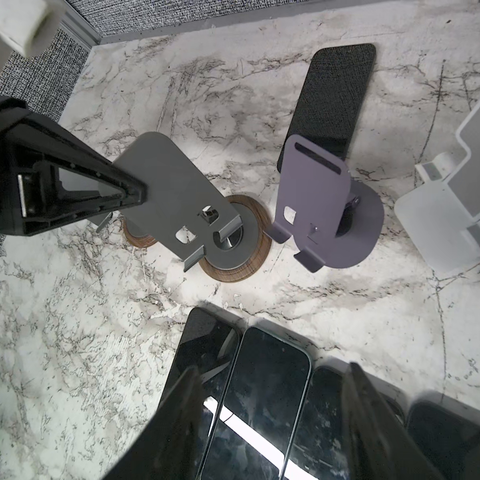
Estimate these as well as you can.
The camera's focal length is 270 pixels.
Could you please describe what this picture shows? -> The picture shows several dark smartphones and a few phone stands, including a purple one, on a marble-patterned surface, with a black robotic gripper at the left holding a grey stand.
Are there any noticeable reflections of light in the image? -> Yes, a bright streak of light is reflected on the dark phone screens near the bottom of the image.
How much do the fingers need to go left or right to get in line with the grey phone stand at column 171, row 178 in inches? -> 2.7 in left
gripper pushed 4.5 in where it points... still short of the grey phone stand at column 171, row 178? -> yes
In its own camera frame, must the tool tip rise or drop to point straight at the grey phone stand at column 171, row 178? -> up
